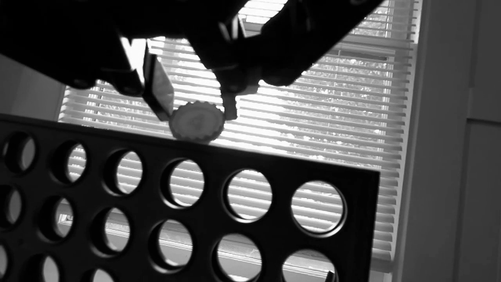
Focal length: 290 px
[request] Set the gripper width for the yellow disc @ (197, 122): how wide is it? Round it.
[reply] It's about 0.03 m across.
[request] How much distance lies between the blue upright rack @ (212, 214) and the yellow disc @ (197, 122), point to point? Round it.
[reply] roughly 0.05 m
